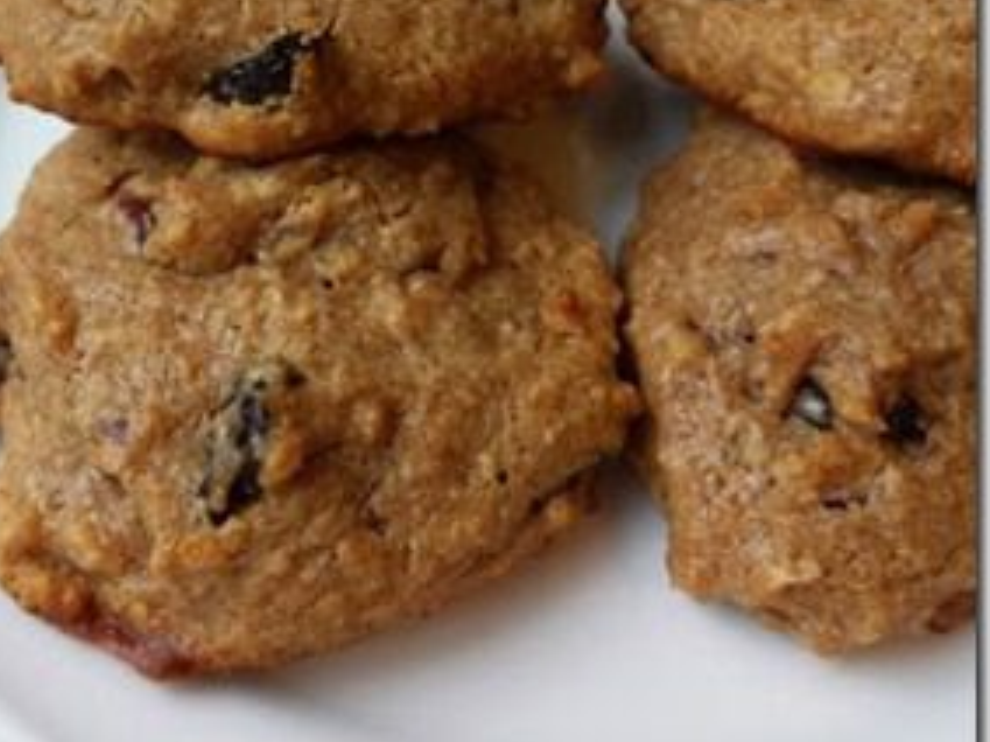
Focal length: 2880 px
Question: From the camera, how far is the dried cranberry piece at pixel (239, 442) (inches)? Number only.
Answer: 10.6

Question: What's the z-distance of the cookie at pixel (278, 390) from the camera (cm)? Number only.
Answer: 27.2

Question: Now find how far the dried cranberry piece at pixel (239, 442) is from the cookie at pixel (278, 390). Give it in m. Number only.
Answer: 0.006

